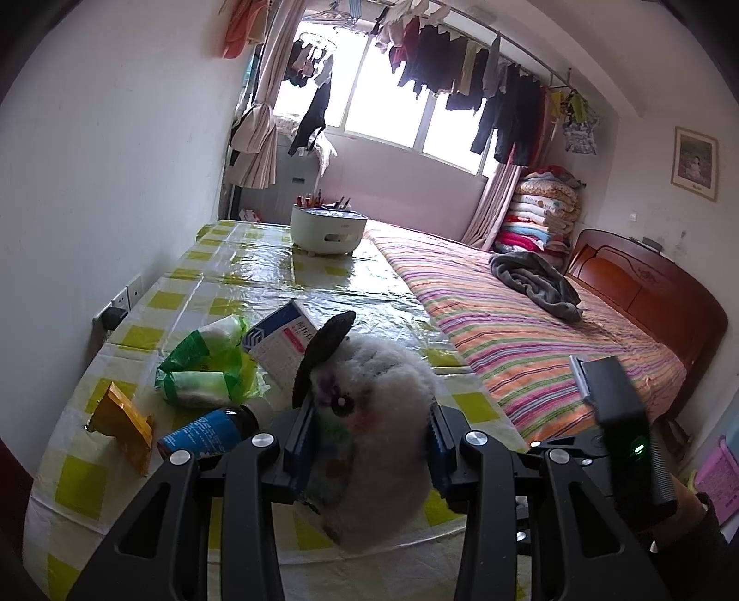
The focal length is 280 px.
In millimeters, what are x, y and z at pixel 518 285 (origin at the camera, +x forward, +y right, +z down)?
(969, 568, -107)

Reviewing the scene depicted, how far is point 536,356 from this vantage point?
51.3 centimetres

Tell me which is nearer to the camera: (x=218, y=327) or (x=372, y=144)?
(x=218, y=327)

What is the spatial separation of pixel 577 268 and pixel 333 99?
2681mm

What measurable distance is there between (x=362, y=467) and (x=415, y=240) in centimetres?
125.1

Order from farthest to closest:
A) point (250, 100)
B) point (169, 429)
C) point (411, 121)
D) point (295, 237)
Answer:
point (411, 121)
point (250, 100)
point (295, 237)
point (169, 429)

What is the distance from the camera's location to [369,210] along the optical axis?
2601mm

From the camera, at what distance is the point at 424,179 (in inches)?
100.94

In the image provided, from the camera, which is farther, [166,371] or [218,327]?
[218,327]

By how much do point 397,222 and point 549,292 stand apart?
204.5cm

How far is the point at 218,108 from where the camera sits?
33.56 inches

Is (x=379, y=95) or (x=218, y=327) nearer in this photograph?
(x=218, y=327)

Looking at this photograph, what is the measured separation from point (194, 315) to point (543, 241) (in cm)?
266.1

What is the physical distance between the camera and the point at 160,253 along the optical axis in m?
0.737

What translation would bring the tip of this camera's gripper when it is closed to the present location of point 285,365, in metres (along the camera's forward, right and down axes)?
(0.112, -0.074, 0.011)

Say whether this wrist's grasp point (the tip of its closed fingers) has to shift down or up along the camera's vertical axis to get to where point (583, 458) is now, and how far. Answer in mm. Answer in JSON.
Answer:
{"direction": "down", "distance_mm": 76}

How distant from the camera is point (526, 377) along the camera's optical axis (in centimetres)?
44.3

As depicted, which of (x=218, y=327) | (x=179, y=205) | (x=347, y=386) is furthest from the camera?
(x=179, y=205)

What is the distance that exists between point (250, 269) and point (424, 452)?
1.860 feet

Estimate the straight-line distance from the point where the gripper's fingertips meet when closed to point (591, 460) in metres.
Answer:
0.186

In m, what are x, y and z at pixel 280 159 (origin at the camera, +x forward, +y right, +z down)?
(1.643, -0.598, -1.039)

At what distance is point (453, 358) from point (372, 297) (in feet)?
0.722

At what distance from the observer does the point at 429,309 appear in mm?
670

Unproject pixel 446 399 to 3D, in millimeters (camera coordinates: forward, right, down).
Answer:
(358, 104, 114)

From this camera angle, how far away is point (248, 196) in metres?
1.805

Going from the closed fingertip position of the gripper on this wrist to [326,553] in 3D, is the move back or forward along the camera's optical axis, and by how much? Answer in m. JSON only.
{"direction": "forward", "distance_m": 0.024}

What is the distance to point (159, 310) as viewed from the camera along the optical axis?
350mm
